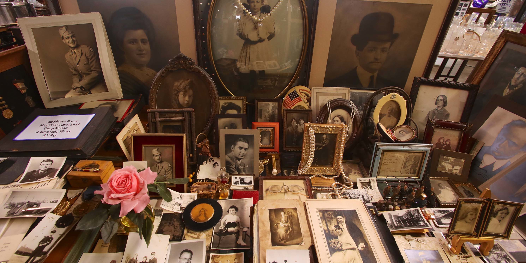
Tell me how wide the framed photograph near (71, 58) is. [m] Just the number.
Answer: 0.245
What's the 3D distance the pair of framed portraits near (484, 218) to the framed photograph near (71, 58), in m? Just the number.
Answer: 1.118
longest dimension the pair of framed portraits near (484, 218)
[m] Just the number.
Answer: 0.152
